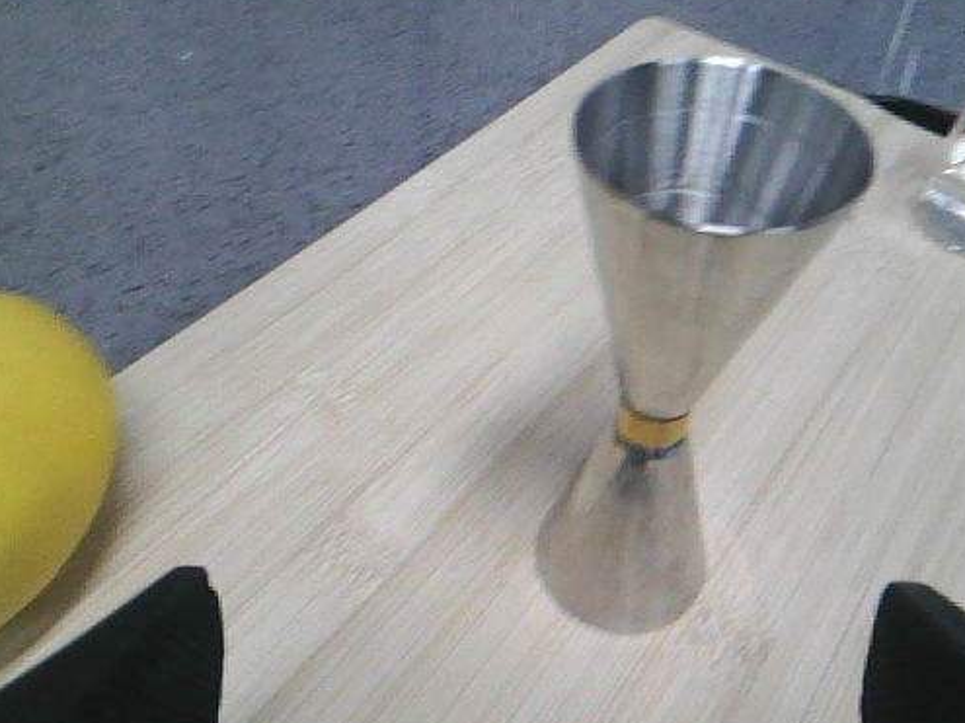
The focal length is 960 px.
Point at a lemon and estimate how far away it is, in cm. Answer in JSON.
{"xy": [20, 394], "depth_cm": 18.0}
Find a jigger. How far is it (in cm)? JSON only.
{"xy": [722, 170], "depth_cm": 16.9}
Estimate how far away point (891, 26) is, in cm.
47.3
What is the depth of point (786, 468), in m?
0.252
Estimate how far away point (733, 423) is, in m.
0.262
